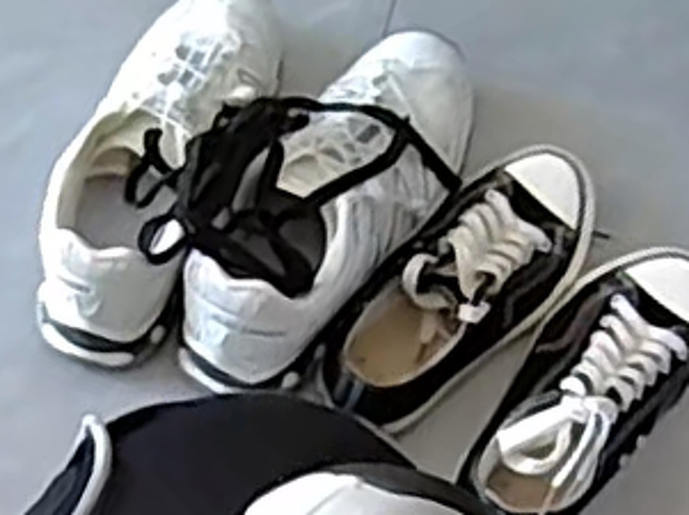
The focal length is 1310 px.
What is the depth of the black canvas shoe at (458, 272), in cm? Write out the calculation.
Edge pixels: (580, 162), (358, 416)
Real span across the view ≈ 21.5 cm
Span in pixels = √((580 − 358)² + (416 − 162)²) = 337 px
Distance = focal length × real span / span in pixels = 1310 × 21.5 / 337 = 83.6 cm
